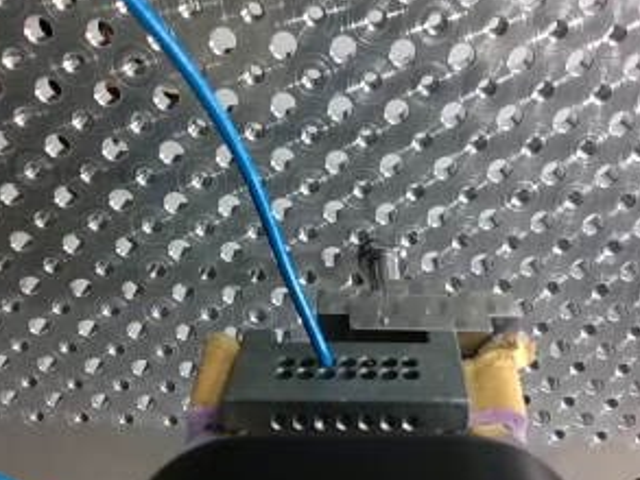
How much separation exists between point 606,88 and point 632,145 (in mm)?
25

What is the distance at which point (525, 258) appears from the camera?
0.259m

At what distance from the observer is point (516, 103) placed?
0.230 metres

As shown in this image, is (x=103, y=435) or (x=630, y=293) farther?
(x=103, y=435)

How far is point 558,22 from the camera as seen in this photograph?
0.712 ft

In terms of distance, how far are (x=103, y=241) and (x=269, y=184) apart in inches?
2.77

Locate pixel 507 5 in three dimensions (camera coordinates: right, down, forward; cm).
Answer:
(6.1, -7.6, 21.5)

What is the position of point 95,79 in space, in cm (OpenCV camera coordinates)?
(-7.7, -5.5, 23.2)

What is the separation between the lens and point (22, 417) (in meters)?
0.306

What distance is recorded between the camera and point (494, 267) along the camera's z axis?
0.261 m

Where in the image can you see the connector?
(344, 396)

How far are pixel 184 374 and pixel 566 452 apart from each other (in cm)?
18.4

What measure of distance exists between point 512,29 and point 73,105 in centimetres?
15.2

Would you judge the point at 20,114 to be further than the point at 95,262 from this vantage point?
No

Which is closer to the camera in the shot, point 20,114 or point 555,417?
point 20,114

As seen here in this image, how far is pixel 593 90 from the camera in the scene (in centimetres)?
22.7

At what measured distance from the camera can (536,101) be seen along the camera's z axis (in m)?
0.230

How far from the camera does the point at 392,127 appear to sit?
0.236 m
